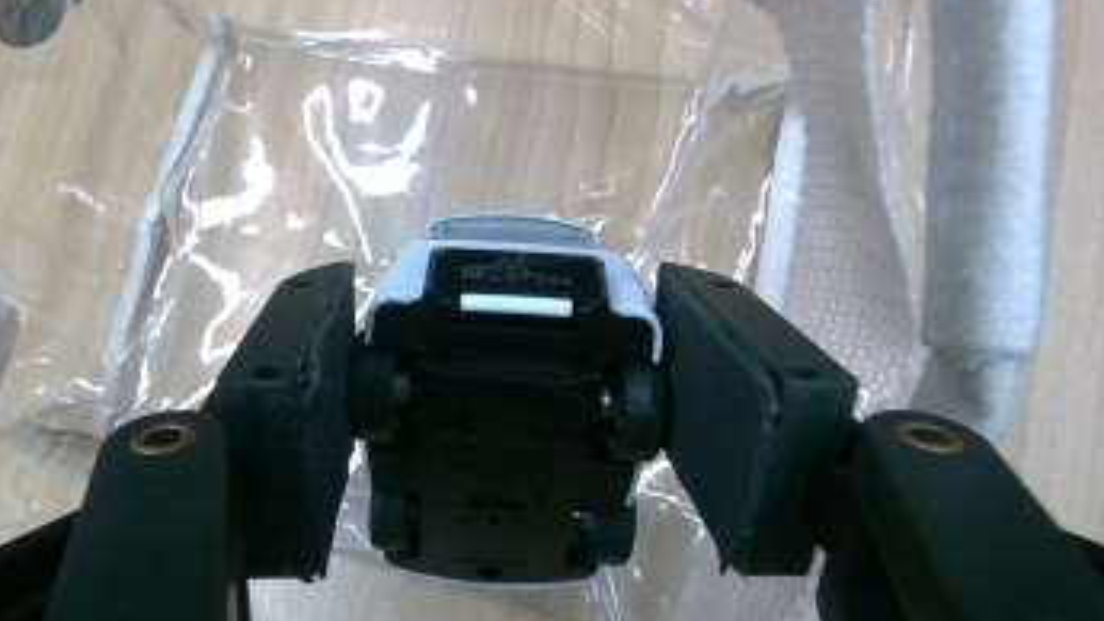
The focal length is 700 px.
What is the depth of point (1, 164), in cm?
32.5
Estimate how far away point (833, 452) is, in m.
0.078
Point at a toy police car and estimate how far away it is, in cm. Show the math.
Position in the image: (507, 392)
Edge pixels: (353, 398), (664, 398)
Size in the image = 664 - 353 = 311 px
Actual size: about 4.6 cm
Distance from the camera = focal length * actual size / size in the image = 700 * 4.6 / 311 = 10.4 cm
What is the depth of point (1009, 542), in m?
0.058
